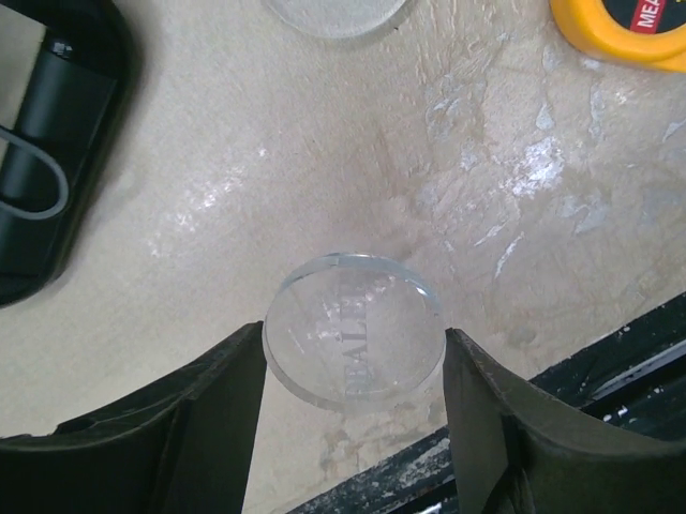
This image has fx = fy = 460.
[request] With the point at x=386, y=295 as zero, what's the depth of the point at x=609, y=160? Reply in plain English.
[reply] Relative to the point at x=386, y=295, the point at x=609, y=160 is further back by 36 mm.
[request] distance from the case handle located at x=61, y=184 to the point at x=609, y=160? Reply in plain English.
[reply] The 3D distance between the case handle located at x=61, y=184 and the point at x=609, y=160 comes to 204 mm.
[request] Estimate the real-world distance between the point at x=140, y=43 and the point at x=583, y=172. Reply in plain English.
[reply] Measured point to point, the point at x=140, y=43 and the point at x=583, y=172 are 175 mm apart.
